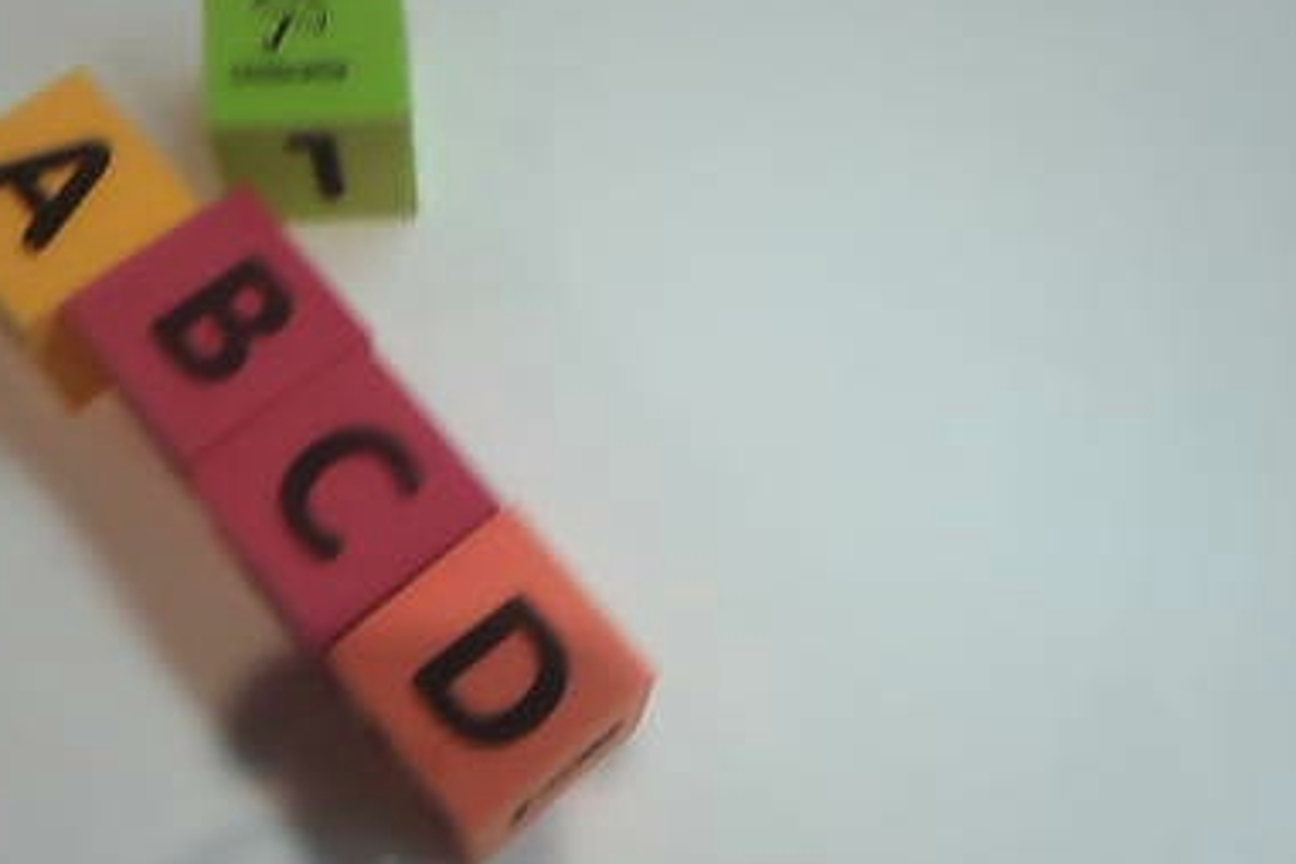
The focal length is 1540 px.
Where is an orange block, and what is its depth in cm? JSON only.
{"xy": [491, 671], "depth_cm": 32.7}
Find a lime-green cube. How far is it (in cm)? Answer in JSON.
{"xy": [307, 59], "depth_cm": 38.5}
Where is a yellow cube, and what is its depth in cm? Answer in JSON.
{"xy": [59, 188], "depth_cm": 36.6}
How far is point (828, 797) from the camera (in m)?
0.369
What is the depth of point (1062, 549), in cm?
39.7
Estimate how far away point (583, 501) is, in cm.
39.6
